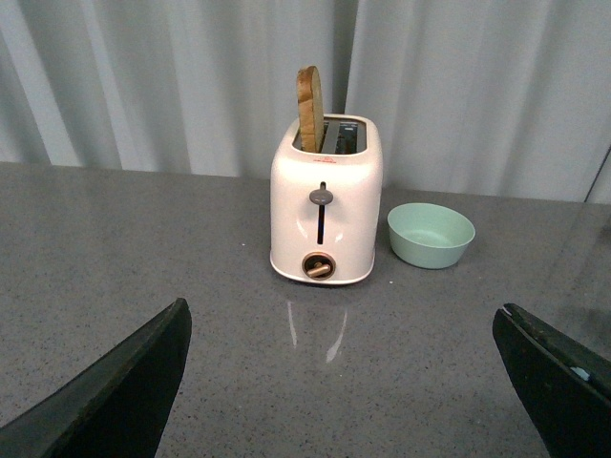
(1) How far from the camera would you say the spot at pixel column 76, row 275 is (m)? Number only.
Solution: 0.499
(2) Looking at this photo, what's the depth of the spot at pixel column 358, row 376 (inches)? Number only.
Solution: 14.6
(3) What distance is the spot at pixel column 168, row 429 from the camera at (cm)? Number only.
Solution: 32.0
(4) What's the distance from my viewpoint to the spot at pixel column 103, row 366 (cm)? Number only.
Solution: 7.2
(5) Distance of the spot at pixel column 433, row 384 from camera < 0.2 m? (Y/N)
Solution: N
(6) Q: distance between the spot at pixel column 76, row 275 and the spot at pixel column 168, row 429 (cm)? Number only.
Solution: 28.0
